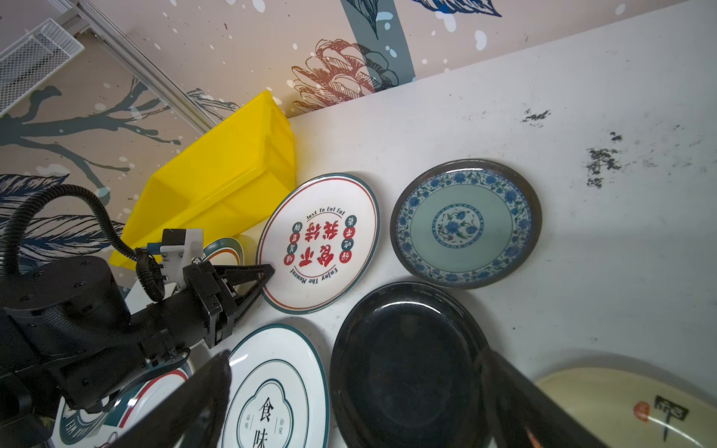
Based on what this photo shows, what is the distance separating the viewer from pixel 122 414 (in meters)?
0.366

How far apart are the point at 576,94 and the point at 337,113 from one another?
15.32 inches

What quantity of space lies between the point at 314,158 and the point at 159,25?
459 mm

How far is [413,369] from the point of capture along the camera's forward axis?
0.761ft

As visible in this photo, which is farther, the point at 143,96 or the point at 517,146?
the point at 143,96

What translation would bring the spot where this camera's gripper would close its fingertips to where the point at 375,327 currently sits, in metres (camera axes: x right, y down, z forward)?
(0.019, 0.053, 0.168)

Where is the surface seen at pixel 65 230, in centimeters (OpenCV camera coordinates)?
(-63.2, 1.8, 54.2)

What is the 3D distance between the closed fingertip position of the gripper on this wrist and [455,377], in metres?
0.161

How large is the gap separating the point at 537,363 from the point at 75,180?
864mm

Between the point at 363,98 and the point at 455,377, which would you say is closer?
the point at 455,377

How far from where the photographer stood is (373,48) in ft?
1.516

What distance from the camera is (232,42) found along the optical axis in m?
0.536

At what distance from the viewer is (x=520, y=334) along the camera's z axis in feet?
0.695

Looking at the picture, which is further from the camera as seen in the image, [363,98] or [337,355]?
[363,98]

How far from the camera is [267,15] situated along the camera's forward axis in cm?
47.0

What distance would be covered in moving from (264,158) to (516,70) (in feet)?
1.283

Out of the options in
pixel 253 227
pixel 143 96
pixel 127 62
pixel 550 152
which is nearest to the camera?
pixel 550 152

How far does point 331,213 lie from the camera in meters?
0.392

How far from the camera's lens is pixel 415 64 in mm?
461

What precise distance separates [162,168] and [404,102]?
1.881 ft

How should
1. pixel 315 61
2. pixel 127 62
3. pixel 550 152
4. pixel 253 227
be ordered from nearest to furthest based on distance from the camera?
pixel 550 152, pixel 253 227, pixel 315 61, pixel 127 62

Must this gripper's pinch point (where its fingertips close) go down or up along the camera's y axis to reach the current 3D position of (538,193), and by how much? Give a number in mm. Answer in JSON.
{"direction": "up", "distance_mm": 78}

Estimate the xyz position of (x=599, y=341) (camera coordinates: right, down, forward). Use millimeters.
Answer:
(183, 84, 189)

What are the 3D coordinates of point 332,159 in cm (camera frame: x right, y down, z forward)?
(-4.4, -10.6, 46.1)

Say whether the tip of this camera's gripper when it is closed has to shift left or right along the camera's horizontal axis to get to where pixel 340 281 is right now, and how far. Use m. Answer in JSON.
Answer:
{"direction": "left", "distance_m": 0.022}

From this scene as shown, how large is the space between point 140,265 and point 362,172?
1.019 ft

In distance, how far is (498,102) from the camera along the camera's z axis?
34.9cm
